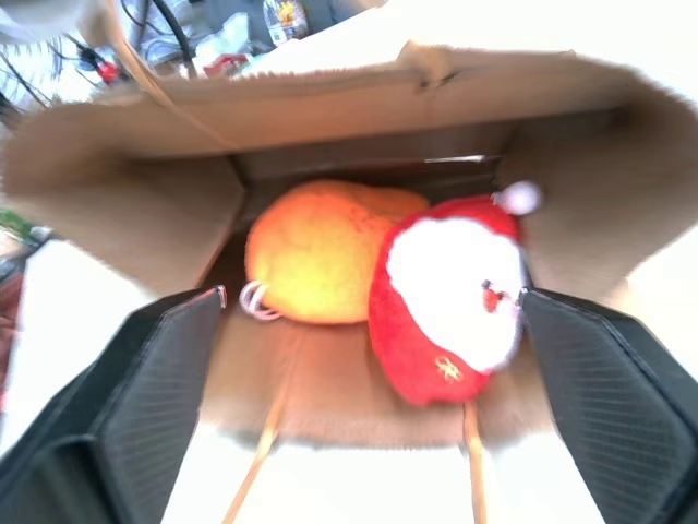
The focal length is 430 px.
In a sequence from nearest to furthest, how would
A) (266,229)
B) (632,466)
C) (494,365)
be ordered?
(632,466)
(494,365)
(266,229)

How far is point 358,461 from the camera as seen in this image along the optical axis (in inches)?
6.72

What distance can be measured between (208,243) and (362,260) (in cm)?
7.5

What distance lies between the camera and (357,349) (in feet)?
0.665

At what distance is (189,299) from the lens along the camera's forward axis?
0.085 meters

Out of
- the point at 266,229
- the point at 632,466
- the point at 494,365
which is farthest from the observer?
the point at 266,229

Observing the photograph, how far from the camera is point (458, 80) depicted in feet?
0.333

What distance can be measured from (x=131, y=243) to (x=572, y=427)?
0.527 ft

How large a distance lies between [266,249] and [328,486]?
10.8cm

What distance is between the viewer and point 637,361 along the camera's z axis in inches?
2.49

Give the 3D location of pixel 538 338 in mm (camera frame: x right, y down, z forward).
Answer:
(44, 17, 95)

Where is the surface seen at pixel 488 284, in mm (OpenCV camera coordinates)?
(54, 8, 158)

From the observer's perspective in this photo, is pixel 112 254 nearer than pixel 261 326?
Yes

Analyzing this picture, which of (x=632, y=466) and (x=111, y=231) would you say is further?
(x=111, y=231)

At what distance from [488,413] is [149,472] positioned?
0.134 m

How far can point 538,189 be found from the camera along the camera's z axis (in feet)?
0.594

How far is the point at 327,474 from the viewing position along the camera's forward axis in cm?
17.2

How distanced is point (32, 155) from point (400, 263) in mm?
129

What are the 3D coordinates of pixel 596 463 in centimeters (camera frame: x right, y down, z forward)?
(4.3, 3.4, 7.2)

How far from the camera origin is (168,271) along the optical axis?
185 mm

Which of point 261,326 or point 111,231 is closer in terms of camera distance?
point 111,231

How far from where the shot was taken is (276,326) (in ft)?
0.719
